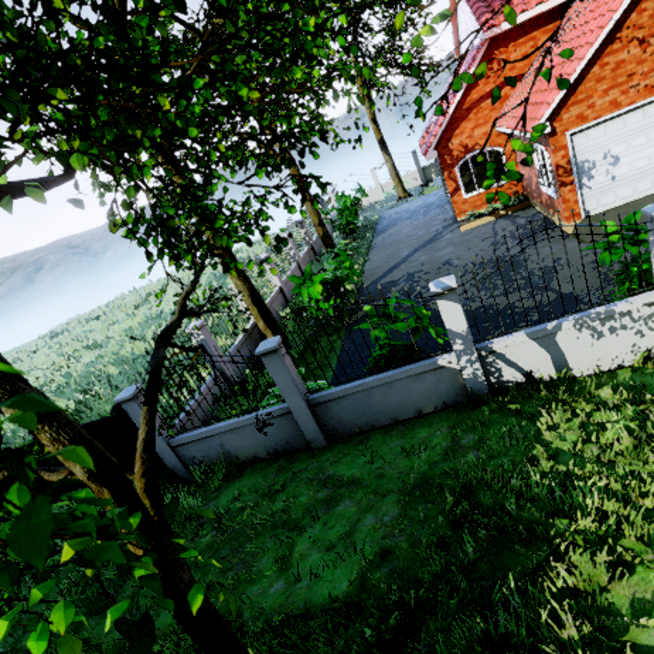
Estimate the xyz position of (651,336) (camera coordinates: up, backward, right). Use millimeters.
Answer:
(-157, -7096, 5357)

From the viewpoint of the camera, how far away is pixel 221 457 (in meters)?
9.60

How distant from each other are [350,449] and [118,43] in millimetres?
7120

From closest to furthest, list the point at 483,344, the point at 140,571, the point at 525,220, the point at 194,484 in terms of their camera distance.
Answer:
the point at 140,571
the point at 483,344
the point at 194,484
the point at 525,220

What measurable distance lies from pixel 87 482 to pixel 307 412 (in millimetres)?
5891

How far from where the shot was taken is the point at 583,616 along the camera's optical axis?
410cm

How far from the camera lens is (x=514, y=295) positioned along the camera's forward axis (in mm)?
11716

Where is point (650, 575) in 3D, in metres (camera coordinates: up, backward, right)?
(-2.50, -4.16, 3.26)

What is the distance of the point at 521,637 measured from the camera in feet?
13.1

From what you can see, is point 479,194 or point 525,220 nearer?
point 525,220

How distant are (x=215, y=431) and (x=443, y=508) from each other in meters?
5.14

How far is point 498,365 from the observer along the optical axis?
7.76 meters

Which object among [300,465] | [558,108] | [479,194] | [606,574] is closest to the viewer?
[606,574]

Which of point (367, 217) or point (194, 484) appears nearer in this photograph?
point (194, 484)

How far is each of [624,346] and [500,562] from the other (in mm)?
4448

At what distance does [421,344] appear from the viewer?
11484mm

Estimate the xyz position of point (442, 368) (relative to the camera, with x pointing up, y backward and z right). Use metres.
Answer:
(-0.76, -7.97, 2.09)

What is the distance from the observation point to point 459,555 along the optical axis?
5.31 m

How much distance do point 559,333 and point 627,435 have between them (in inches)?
83.8

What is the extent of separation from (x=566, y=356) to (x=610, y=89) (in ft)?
29.6

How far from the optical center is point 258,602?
6041mm

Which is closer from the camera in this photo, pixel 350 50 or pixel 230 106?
pixel 350 50

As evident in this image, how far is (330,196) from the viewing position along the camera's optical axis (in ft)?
109
